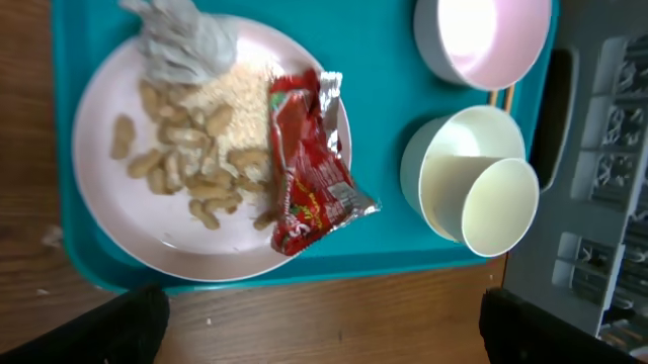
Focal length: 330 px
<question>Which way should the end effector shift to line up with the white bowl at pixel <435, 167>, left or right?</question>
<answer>Right.</answer>
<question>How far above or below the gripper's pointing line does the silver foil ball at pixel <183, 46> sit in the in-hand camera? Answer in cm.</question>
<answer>6.0 cm up.</answer>
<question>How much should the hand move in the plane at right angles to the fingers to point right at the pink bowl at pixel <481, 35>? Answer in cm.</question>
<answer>14.5 cm to the right / 6.1 cm up.</answer>
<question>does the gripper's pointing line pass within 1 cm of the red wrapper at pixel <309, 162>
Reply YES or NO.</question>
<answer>NO.</answer>
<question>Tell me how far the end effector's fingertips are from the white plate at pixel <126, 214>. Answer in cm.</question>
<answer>18.8 cm.</answer>
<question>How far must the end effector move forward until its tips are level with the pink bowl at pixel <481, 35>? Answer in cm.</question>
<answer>26.3 cm.</answer>
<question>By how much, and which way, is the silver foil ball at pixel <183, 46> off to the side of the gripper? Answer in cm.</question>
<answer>8.0 cm to the left.</answer>
